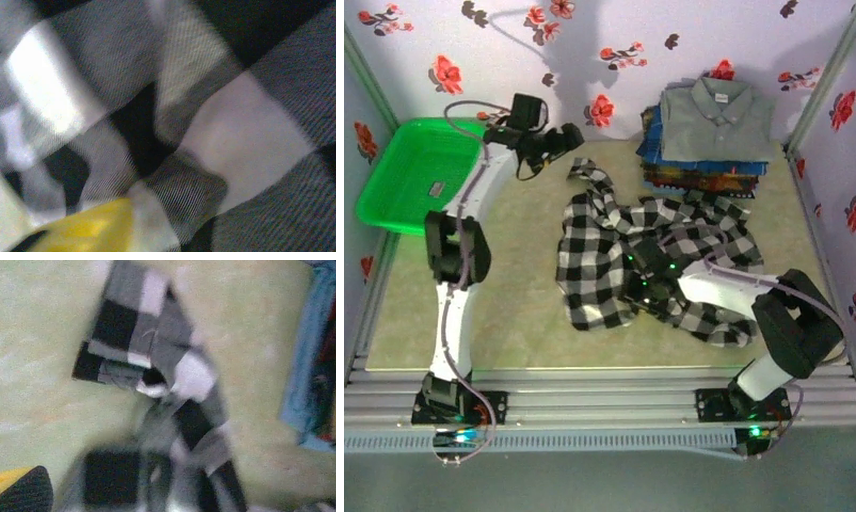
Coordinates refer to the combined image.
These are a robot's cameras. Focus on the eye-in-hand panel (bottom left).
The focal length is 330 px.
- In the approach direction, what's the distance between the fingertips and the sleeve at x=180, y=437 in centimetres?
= 12.4
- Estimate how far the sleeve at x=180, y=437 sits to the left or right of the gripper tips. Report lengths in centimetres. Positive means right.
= -2.3
